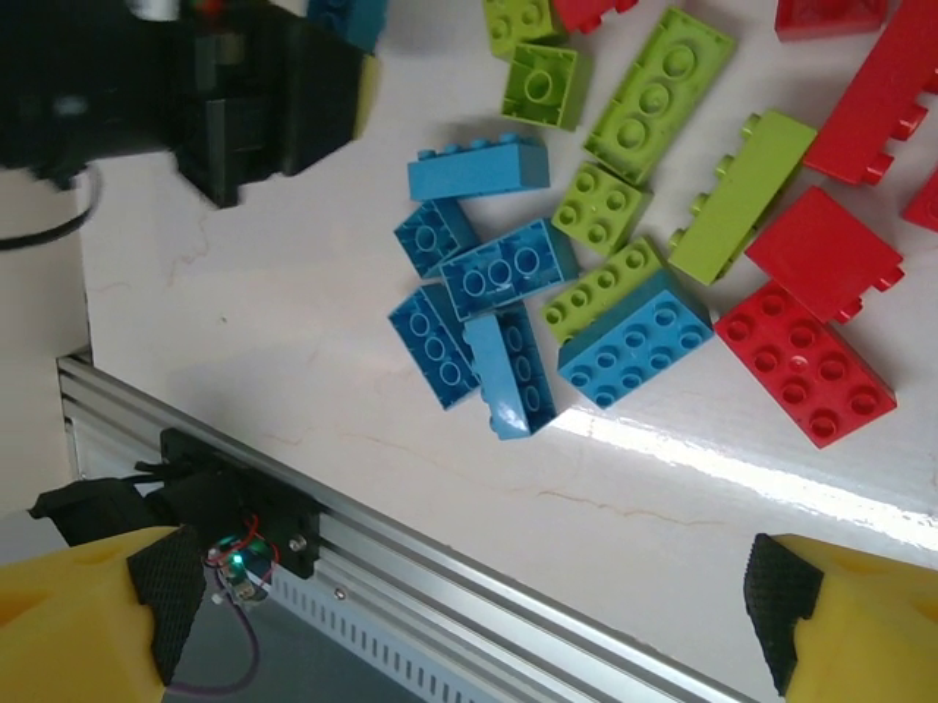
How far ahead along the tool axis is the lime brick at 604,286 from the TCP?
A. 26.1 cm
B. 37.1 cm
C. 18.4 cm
C.
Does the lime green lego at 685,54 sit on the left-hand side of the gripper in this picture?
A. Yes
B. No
B.
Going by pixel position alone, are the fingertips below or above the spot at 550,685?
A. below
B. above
B.
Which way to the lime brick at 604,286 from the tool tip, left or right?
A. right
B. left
A.
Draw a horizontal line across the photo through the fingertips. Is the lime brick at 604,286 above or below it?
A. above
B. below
A.
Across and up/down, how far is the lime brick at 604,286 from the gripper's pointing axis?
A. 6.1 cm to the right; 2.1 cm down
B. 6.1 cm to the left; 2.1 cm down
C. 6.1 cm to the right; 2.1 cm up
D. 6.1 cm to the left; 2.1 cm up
A.
